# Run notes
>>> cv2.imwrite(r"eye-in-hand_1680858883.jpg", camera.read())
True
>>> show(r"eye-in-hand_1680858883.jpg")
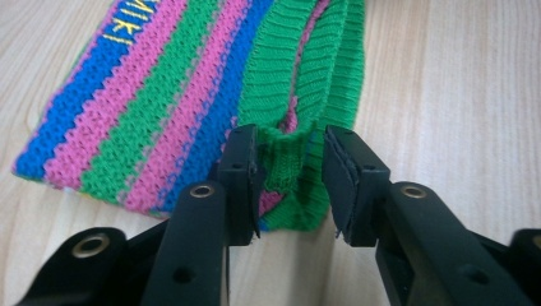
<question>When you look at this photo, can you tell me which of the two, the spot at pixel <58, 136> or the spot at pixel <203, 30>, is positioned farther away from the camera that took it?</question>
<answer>spot at pixel <203, 30></answer>
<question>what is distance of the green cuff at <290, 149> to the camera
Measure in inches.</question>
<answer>4.2</answer>
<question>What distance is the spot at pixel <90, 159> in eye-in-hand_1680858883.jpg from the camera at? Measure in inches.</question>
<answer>4.6</answer>
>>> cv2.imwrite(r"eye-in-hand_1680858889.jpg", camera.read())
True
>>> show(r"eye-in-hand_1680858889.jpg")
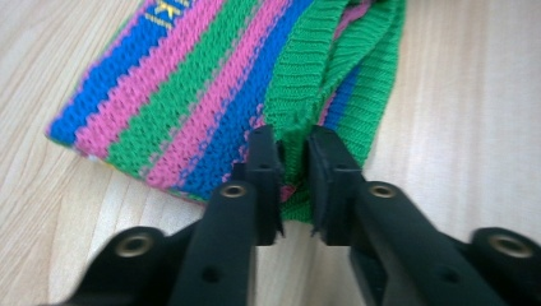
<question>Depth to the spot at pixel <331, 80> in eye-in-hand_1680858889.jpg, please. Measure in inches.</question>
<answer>4.4</answer>
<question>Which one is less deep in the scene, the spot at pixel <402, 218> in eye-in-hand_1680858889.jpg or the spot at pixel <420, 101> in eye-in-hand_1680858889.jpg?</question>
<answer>spot at pixel <402, 218> in eye-in-hand_1680858889.jpg</answer>
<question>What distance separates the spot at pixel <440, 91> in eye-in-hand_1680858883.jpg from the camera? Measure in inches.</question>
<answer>5.1</answer>
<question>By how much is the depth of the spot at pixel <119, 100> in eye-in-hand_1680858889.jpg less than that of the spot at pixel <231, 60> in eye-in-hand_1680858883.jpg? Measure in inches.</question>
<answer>1.5</answer>
